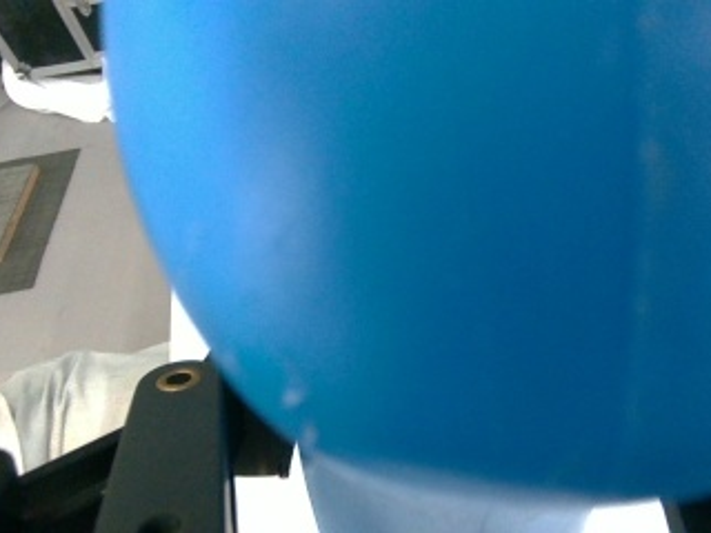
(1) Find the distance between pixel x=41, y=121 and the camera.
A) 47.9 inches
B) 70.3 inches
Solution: B
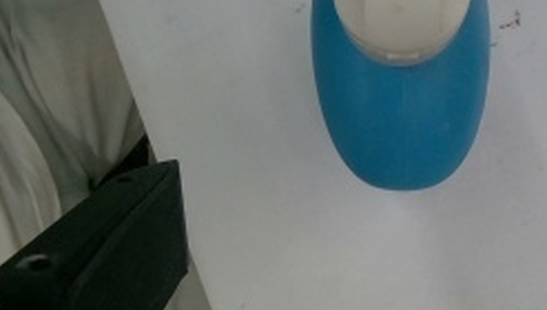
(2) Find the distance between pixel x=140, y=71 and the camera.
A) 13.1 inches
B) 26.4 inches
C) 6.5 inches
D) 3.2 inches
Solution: A
